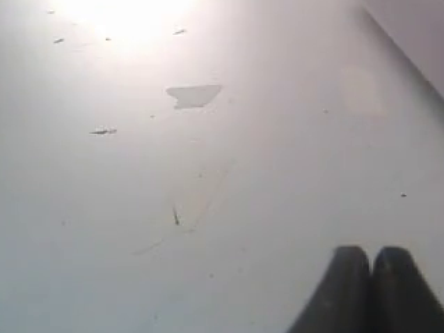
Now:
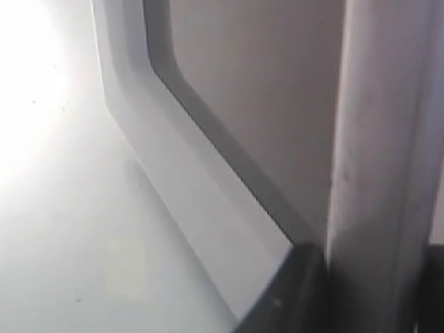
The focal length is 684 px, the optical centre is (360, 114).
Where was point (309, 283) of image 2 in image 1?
on the gripper
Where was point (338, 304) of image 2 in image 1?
on the gripper
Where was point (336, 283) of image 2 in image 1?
on the gripper
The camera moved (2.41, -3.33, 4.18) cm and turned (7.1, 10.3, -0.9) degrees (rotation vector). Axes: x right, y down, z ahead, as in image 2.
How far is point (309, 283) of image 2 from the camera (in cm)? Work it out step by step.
In image 1: it moves with the camera, so can't triangulate
Depth ≈ 10.0 cm
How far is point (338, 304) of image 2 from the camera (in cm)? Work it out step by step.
In image 1: it moves with the camera, so can't triangulate
Depth ≈ 9.5 cm
